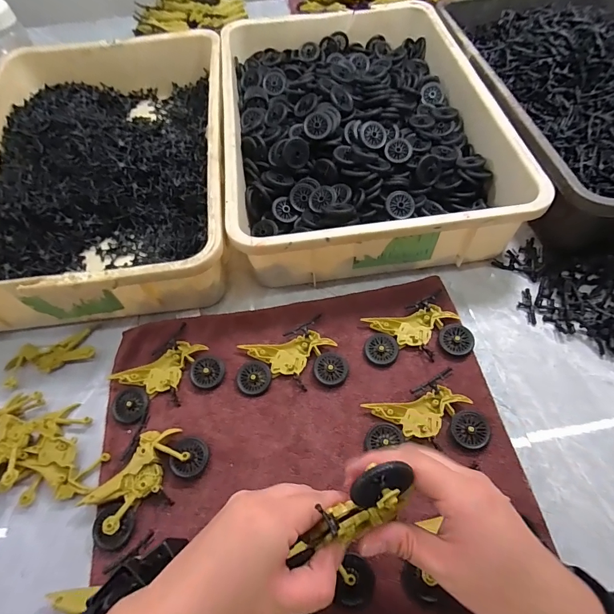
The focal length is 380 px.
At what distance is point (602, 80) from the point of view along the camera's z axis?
56.7 centimetres

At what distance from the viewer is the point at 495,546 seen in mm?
191

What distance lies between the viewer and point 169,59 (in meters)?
0.694

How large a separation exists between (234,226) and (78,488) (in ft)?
0.994

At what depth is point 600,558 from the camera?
0.311 m

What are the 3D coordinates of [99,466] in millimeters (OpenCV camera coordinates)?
(-207, 161, 373)

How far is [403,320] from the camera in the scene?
0.434m

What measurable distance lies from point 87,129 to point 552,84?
687 mm

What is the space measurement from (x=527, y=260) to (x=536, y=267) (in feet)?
0.046

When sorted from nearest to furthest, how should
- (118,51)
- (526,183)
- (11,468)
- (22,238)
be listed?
(11,468) < (526,183) < (22,238) < (118,51)

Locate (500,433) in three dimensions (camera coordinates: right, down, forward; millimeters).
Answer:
(191, 126, 361)

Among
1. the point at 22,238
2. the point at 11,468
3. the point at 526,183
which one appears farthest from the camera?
the point at 22,238

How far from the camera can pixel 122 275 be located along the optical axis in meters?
0.386

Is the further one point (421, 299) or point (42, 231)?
point (42, 231)

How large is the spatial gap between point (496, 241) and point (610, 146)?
0.255 meters

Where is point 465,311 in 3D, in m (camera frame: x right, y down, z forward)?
(0.192, 0.007, 0.452)

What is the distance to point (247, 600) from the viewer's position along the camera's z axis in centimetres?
18.0

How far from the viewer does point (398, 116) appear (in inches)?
21.36

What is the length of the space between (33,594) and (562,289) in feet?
2.027

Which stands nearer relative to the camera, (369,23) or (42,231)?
(42,231)

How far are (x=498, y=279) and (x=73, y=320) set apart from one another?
1.728ft

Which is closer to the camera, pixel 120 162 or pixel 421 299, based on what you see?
pixel 421 299

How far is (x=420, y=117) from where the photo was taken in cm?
56.8
